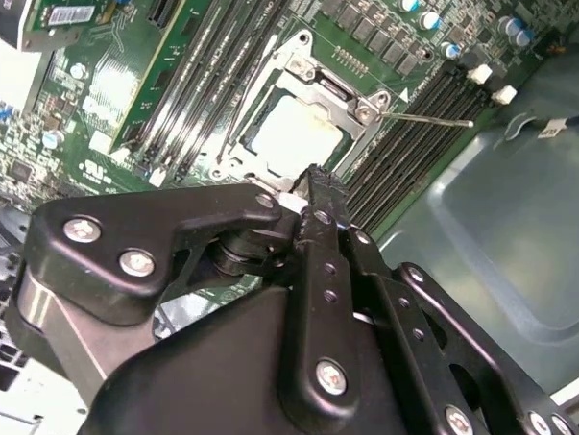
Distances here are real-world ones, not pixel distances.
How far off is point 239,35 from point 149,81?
53mm

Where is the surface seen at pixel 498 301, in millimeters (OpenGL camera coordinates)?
(93, -37, -167)

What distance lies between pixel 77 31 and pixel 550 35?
0.243 metres

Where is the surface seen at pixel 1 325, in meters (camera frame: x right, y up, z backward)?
(-0.191, -0.071, -0.252)

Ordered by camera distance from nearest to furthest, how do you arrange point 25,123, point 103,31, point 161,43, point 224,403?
point 224,403 → point 161,43 → point 103,31 → point 25,123

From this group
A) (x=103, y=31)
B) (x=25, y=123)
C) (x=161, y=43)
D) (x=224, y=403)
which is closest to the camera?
(x=224, y=403)

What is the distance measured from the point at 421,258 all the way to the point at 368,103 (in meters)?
0.096

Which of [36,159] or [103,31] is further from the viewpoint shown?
[36,159]

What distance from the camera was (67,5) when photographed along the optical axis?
145 millimetres

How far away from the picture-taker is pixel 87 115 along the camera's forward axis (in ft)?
0.718

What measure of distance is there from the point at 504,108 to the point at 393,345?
19.8 centimetres

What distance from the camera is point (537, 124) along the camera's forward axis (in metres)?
0.198

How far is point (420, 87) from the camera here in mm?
216

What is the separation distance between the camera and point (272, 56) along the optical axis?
204 mm

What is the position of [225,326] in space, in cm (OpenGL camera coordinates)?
(-1.2, -2.0, -7.1)

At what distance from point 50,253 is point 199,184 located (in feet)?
0.603

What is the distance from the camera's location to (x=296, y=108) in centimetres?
21.3

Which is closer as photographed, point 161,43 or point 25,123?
point 161,43

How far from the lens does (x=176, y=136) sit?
8.81 inches

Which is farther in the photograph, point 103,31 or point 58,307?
point 103,31

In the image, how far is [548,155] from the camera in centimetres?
18.4

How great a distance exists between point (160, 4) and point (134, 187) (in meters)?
0.110

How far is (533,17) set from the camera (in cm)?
20.0
